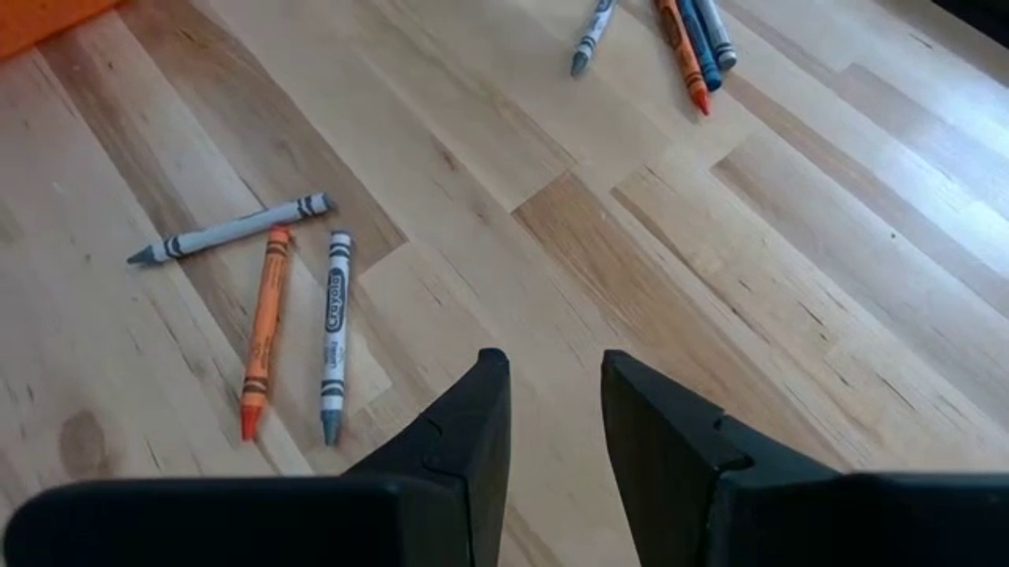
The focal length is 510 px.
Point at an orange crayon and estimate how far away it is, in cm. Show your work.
Pixel: (278, 243)
Edge pixels: (247, 440), (281, 227)
Size in pixels = sqrt((281 - 247)^2 + (440 - 227)^2) = 216 px
Actual size ≈ 9.2 cm
Depth = focal length * actual size / size in pixels = 510 * 9.2 / 216 = 21.7 cm
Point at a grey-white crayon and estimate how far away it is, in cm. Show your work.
Pixel: (180, 244)
Edge pixels: (128, 262), (328, 199)
Size in pixels = sqrt((328 - 128)^2 + (262 - 199)^2) = 210 px
Actual size ≈ 9.3 cm
Depth = focal length * actual size / size in pixels = 510 * 9.3 / 210 = 22.6 cm
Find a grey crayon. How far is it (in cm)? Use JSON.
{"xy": [716, 30], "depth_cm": 27.3}
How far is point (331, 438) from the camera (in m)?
0.200
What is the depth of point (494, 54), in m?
0.276
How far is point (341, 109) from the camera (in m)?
0.262
